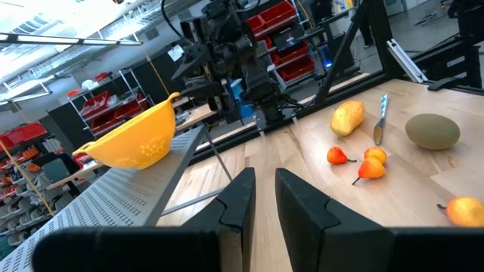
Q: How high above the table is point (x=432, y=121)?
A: Around 46 mm.
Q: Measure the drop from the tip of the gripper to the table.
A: Around 197 mm.
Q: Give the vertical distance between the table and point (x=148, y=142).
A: Around 193 mm.
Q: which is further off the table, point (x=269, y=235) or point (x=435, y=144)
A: Point (x=435, y=144).
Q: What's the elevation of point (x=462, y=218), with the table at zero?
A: Around 23 mm.
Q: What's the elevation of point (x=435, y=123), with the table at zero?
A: Around 44 mm.
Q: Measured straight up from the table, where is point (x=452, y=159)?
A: Around 0 mm.
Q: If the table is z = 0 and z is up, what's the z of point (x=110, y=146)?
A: Around 216 mm.
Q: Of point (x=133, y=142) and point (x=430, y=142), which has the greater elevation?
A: Point (x=133, y=142).
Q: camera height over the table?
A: Around 252 mm.
